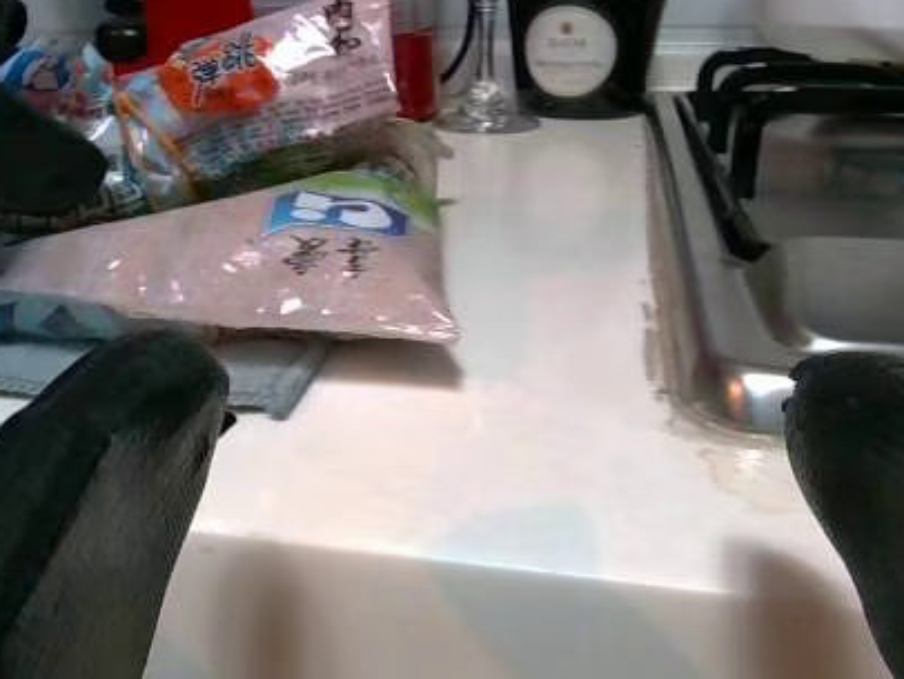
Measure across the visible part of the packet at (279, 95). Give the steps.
True size ≈ 6.9 cm
Opposite edges: (132, 162), (390, 46)
Size in the image = √((390 - 132)² + (162 - 46)²) = 283 px
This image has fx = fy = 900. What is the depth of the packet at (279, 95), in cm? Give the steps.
Distance = focal length × true size / size in the image = 900 × 6.9 / 283 = 21.9 cm
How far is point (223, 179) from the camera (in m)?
0.222
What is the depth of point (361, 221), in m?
0.203
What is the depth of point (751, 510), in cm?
14.4
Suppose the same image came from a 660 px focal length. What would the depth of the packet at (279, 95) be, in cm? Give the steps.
Distance = focal length × true size / size in the image = 660 × 6.9 / 283 = 16.1 cm
